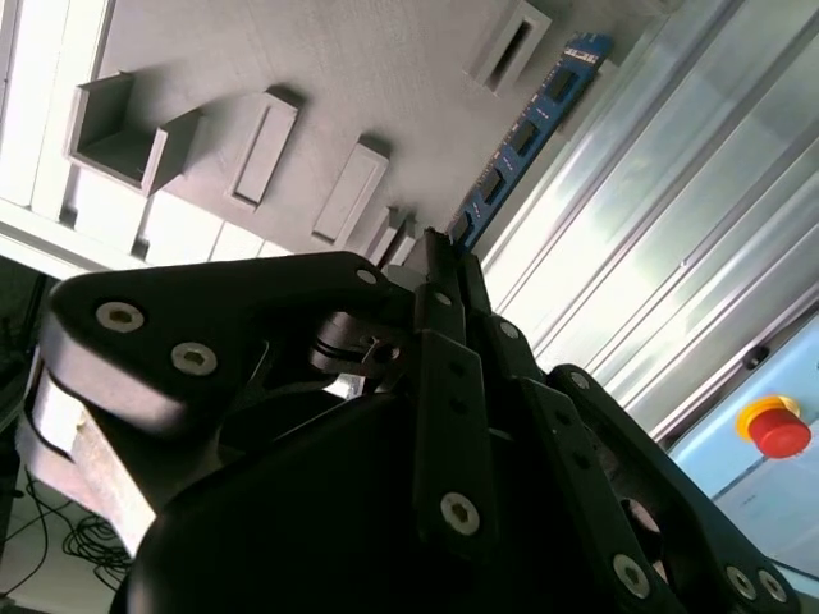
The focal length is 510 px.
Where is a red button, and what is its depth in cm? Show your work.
Pixel: (777, 431)
Opposite edges: (766, 412), (794, 454)
Size in pixels = √((794 − 766)² + (454 − 412)²) = 50 px
True size ≈ 2.8 cm
Depth = focal length × true size ÷ size in pixels = 510 × 2.8 ÷ 50 = 28.6 cm
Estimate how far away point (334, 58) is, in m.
0.228
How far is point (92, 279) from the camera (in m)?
0.078
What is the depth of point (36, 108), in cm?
24.6
